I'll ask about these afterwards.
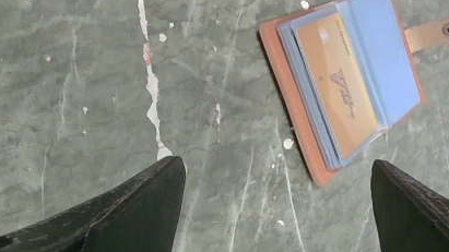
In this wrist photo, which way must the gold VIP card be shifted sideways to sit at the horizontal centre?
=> left
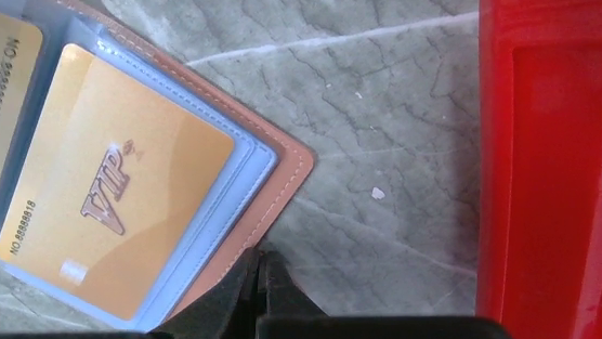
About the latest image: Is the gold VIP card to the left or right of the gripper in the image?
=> left
